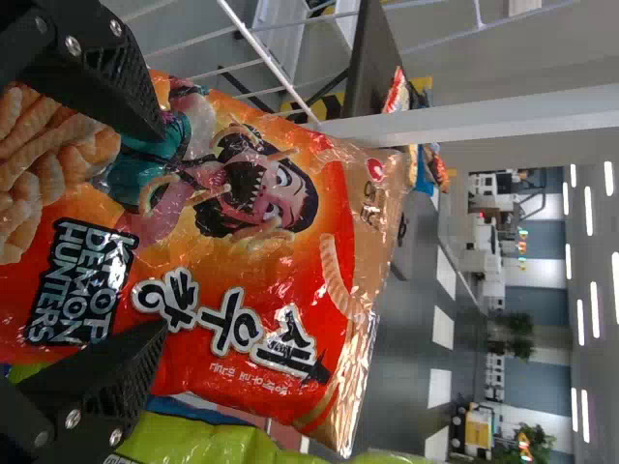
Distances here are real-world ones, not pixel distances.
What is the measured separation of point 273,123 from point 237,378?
0.124 metres

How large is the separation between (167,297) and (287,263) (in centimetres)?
5.3

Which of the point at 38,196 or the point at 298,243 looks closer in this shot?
the point at 38,196

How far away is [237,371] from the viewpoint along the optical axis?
16.1 cm

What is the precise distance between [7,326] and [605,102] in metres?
0.267

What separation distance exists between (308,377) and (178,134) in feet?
0.406

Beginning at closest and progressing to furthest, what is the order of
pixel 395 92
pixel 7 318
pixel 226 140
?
pixel 7 318
pixel 226 140
pixel 395 92

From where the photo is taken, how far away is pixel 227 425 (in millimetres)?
170

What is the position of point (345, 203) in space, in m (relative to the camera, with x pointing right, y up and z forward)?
(0.016, 0.014, 0.198)

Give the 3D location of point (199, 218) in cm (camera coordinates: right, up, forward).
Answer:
(-5.0, 0.5, 16.8)

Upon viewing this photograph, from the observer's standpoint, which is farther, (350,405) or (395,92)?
(395,92)

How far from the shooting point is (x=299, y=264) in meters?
0.177

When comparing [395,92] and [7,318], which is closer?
[7,318]

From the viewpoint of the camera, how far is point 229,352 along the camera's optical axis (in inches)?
6.34

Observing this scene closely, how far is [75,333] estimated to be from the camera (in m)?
0.146

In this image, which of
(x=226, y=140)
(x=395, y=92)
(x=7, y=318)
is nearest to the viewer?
(x=7, y=318)

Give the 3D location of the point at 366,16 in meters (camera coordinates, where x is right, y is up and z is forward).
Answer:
(0.160, 0.655, 1.160)

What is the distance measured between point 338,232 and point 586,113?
12.8cm

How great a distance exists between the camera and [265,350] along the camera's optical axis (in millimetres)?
164

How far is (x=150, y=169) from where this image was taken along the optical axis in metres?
0.164

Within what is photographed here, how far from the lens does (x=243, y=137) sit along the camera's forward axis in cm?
18.3

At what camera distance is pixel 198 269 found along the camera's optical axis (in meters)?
0.164

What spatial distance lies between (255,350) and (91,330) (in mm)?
65
